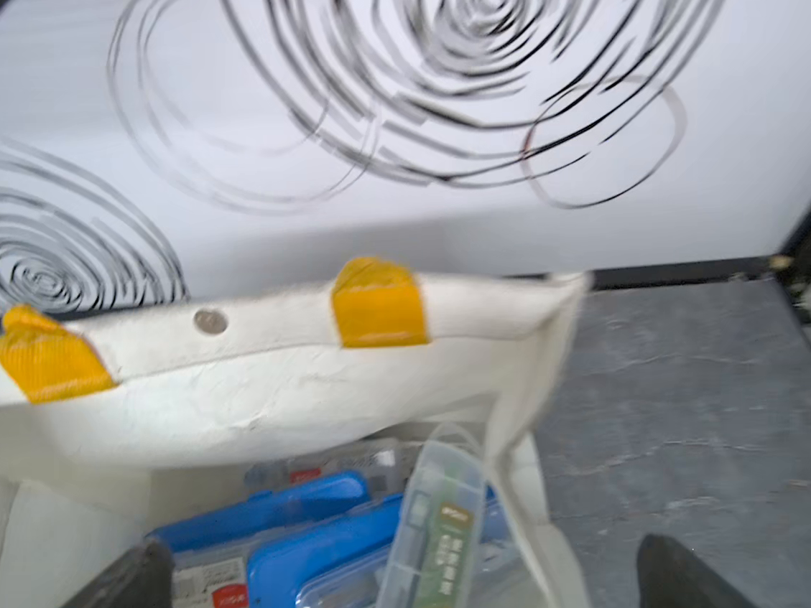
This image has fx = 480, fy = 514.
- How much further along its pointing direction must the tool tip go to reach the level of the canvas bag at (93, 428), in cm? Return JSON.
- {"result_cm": 11.1}
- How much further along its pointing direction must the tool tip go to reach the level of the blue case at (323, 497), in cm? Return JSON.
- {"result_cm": 15.0}
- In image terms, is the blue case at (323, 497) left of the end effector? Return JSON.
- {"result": true}
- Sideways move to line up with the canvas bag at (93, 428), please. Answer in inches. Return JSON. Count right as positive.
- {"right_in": -5.9}
